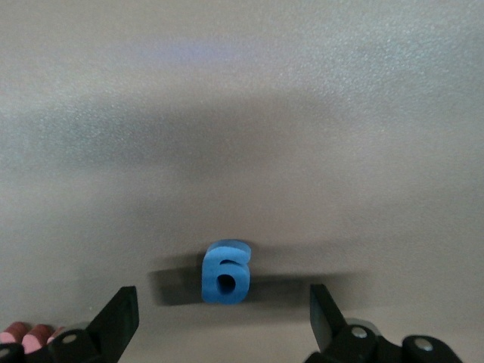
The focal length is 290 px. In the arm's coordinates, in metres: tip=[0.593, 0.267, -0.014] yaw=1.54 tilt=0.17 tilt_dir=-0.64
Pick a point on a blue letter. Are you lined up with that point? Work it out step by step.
Blue letter: pixel (225, 273)
Spot straight below the gripper: (224, 289)
Error right in the image: about 0.003 m
Error up in the image: about 0.021 m
Image right, in the arm's axes = (cos(yaw), sin(yaw)) = (cos(1.54), sin(1.54)) = (0.031, 1.000)
Image up, in the arm's axes = (-sin(yaw), cos(yaw)) = (-1.000, 0.031)
Move = error right * image right + error up * image up = 0.003 * (0.031, 1.000) + 0.021 * (-1.000, 0.031) = (-0.021, 0.004) m
Target = tip + move = (0.593, 0.267) + (-0.021, 0.004) = (0.572, 0.271) m
Length of the move = sqrt((-0.021)^2 + 0.004^2) = 0.021 m
Lined up (within 0.02 m)? 0.021 >= 0.02, so no
